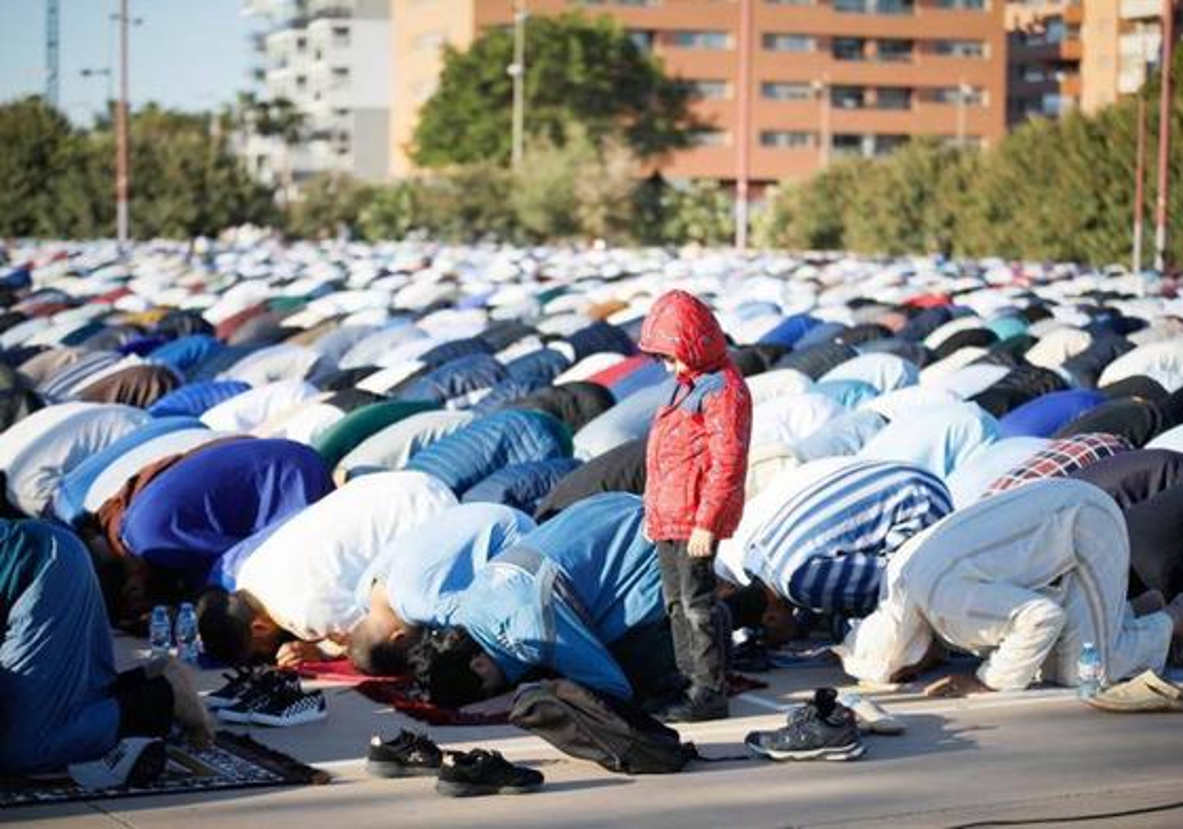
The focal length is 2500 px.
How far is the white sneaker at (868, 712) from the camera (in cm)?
854.7
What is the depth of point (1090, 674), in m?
9.133
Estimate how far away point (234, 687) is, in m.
9.039
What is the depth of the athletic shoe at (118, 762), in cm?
775.8
